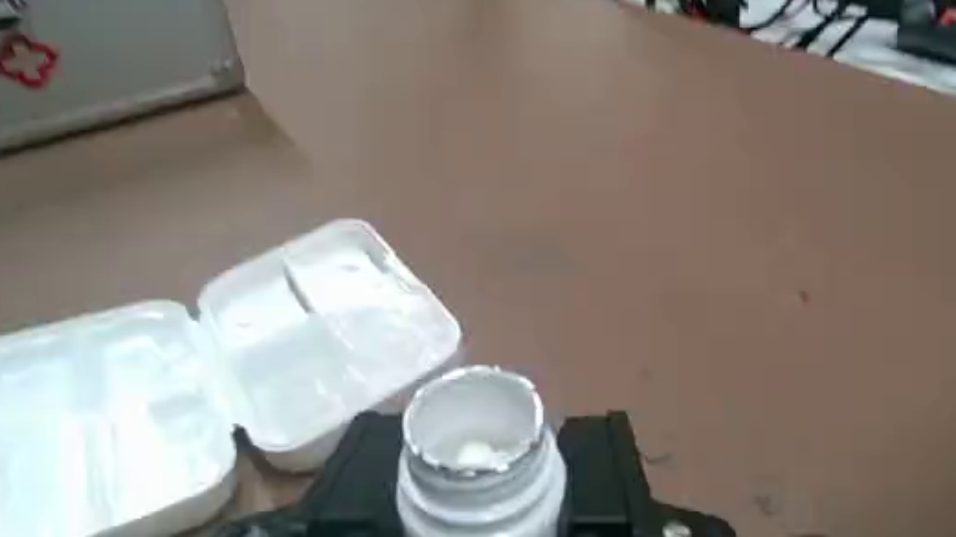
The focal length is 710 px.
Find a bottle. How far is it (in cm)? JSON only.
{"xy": [483, 475], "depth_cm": 10.9}
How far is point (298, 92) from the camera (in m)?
0.509
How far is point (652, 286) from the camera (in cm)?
29.5
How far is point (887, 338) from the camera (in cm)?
25.9
